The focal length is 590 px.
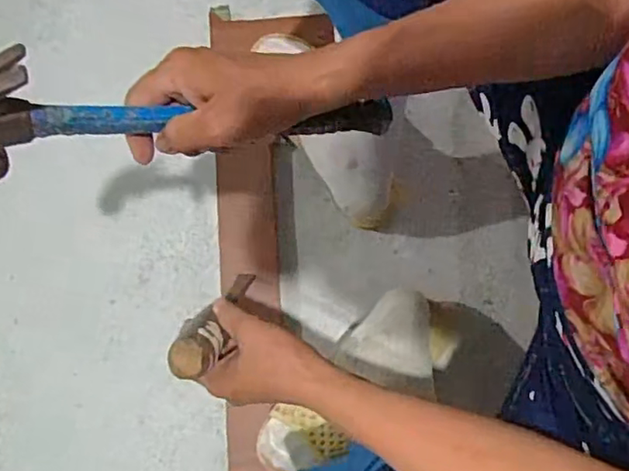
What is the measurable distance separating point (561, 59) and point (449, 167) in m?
0.326

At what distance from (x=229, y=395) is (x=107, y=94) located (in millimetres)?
429

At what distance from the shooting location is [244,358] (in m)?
0.432

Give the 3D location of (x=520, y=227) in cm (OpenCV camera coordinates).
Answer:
(23.0, -0.9, 65.6)

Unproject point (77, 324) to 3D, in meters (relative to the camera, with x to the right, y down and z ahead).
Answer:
(-0.265, 0.100, 0.678)

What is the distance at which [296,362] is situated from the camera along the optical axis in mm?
423

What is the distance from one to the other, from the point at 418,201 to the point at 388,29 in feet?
1.131

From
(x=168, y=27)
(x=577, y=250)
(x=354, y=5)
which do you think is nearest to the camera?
(x=577, y=250)

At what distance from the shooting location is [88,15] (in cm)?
72.7

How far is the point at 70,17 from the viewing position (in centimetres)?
72.5

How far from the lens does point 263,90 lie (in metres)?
0.347

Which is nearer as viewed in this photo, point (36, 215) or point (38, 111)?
point (38, 111)

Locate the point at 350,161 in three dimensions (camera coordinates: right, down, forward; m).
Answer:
(0.035, -0.073, 0.586)

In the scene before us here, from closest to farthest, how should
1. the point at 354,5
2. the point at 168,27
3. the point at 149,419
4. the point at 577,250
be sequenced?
the point at 577,250
the point at 354,5
the point at 149,419
the point at 168,27

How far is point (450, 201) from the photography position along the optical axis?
0.670 m

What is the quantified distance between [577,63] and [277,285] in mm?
402

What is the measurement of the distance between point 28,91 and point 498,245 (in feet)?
1.843

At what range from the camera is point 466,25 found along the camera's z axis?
13.35 inches

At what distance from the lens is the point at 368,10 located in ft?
1.488

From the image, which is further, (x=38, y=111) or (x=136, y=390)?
(x=136, y=390)

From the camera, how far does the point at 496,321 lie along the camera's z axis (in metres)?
0.645

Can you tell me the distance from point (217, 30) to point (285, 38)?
0.086 metres

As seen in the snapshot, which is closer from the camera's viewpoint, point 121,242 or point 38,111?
point 38,111
